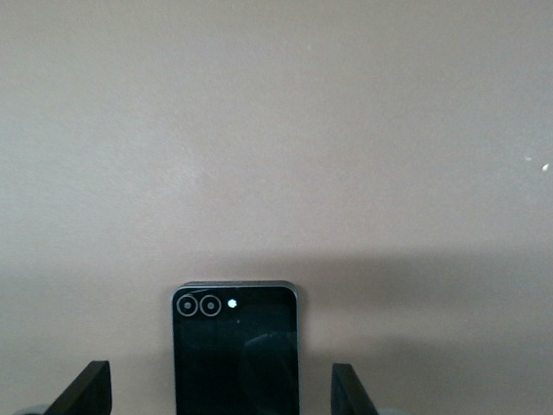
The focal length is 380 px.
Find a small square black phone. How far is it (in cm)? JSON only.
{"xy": [234, 327], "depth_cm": 22.0}
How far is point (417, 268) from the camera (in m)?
0.218
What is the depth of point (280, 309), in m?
0.217
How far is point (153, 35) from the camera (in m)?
0.229
